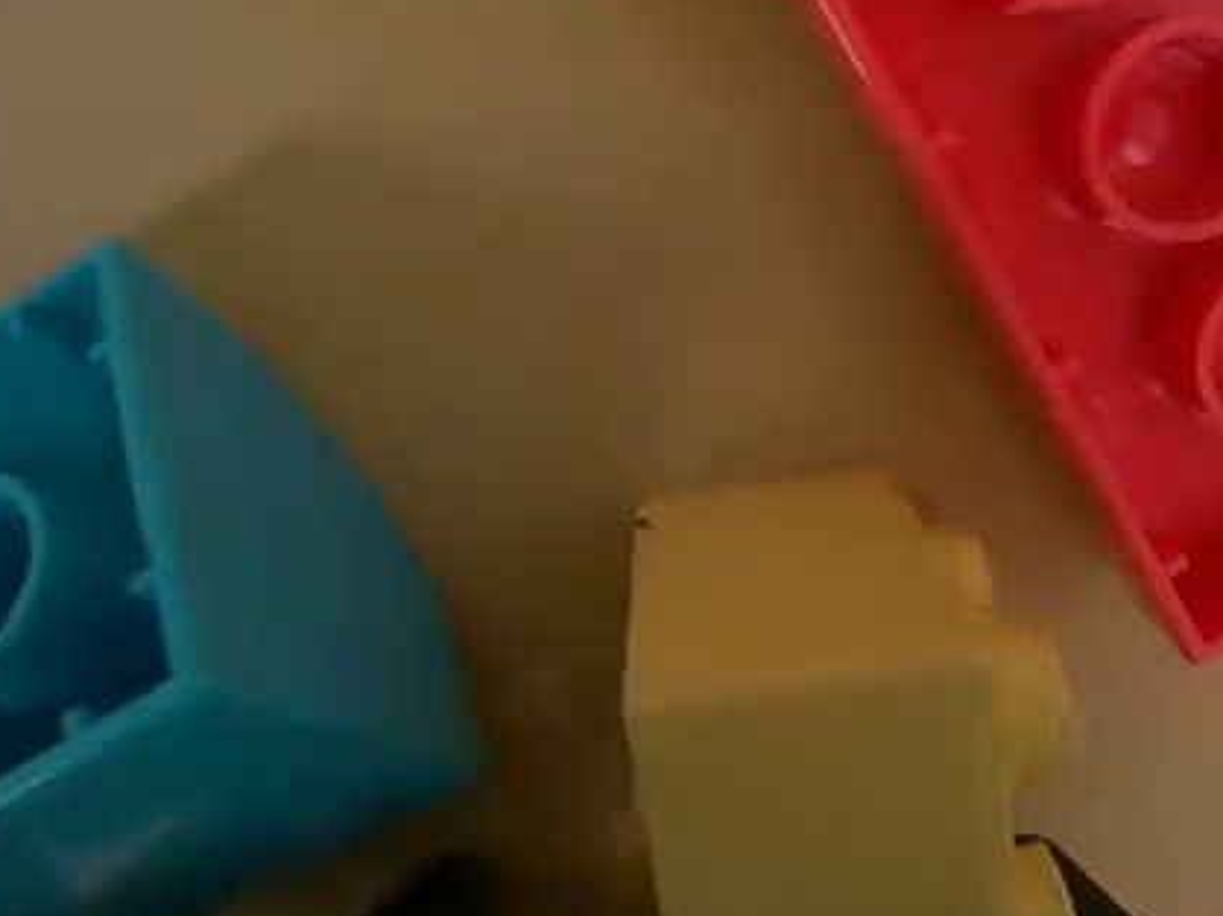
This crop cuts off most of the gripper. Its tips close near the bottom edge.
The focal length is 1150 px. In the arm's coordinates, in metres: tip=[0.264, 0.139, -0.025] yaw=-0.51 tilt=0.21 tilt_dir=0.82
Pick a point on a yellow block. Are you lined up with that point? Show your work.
Yellow block: pixel (838, 718)
Going straight down, the gripper lands at: (742, 908)
Error right in the picture ≈ 0.004 m
Error up in the picture ≈ 0.031 m
Picture right, in the arm's axes = (cos(yaw), sin(yaw)) = (cos(-0.51), sin(-0.51)) = (0.873, -0.488)
Picture up, in the arm's axes = (-sin(yaw), cos(yaw)) = (0.488, 0.873)
Move = error right × picture right + error up × picture up = 0.004 × (0.873, -0.488) + 0.031 × (0.488, 0.873) = (0.019, 0.025) m
Goal = tip + move = (0.264, 0.139) + (0.019, 0.025) = (0.283, 0.164) m
Length of the move = √(0.019² + 0.025²) = 0.031 m
Lined up (within 0.02 m)? 0.031 ≥ 0.02, so no
